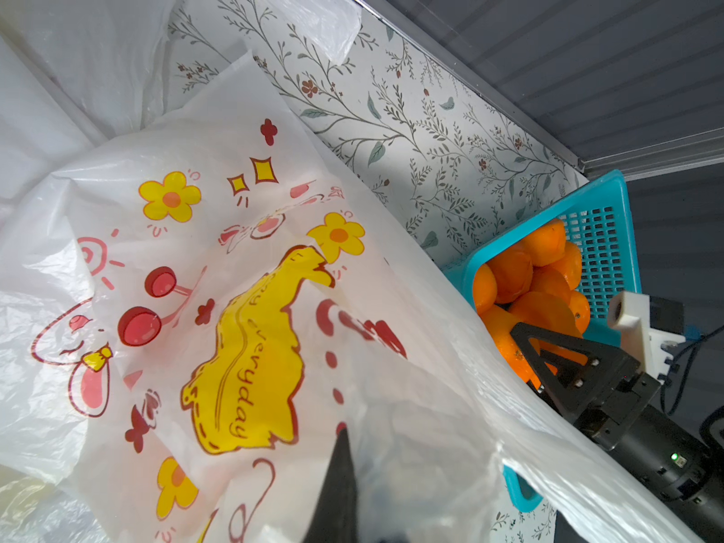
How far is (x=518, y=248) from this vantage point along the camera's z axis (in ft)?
1.208

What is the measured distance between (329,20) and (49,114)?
22.7 cm

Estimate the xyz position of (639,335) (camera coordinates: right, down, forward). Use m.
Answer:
(0.240, 0.051, 0.271)

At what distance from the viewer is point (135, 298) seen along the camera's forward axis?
196mm

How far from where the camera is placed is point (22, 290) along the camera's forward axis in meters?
0.180

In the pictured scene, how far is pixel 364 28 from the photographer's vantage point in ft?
1.055

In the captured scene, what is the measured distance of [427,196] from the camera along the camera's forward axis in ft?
1.228

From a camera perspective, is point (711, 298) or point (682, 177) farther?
point (682, 177)

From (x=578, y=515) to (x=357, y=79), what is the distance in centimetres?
35.7

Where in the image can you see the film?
(201, 282)

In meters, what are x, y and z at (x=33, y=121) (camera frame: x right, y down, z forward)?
(-0.212, -0.090, 0.188)

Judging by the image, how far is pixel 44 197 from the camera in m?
0.178

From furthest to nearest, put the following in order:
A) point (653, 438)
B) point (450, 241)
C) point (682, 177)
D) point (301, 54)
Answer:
point (682, 177) > point (450, 241) > point (301, 54) > point (653, 438)

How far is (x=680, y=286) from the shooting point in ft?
1.631

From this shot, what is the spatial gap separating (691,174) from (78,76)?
2.606 ft

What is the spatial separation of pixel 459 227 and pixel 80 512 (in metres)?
0.435

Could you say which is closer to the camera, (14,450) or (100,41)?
(14,450)

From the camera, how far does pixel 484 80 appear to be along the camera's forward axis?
0.437 m
